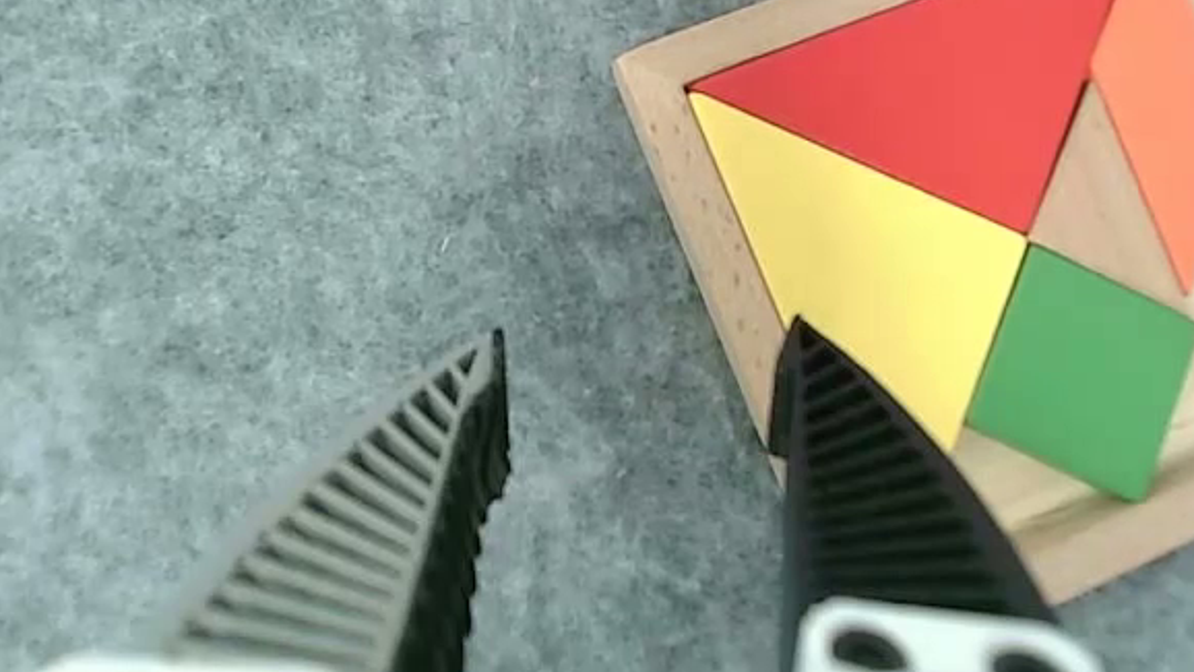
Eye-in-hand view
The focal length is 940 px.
distance camera to the yellow triangle at 858,261: 0.16 meters
the green square physical width: 0.03 meters
camera-to-red triangle at 943,77 distance: 0.17 meters
the orange parallelogram at 1166,94 / the green square at 1087,362 distance: 0.05 meters
estimated 3D distance, the yellow triangle at 858,261 to the red triangle at 943,77: 0.04 meters
